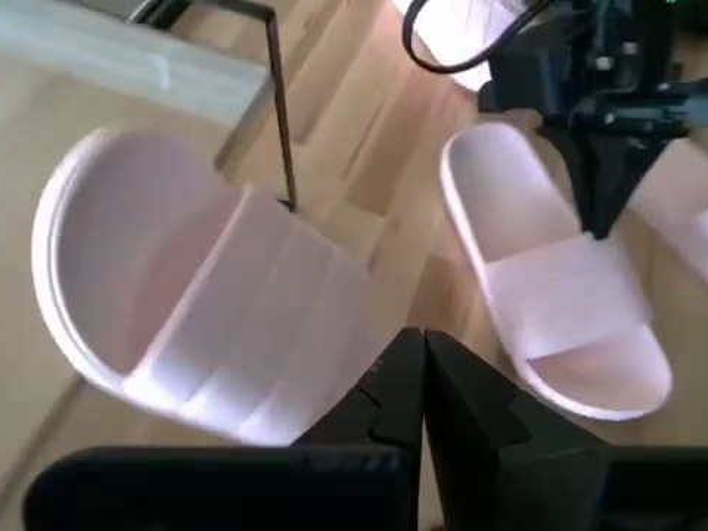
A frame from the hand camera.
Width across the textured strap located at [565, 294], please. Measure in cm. around 6.6 centimeters
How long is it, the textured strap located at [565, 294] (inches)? around 3.8 inches
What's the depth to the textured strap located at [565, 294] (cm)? around 30.6 centimeters
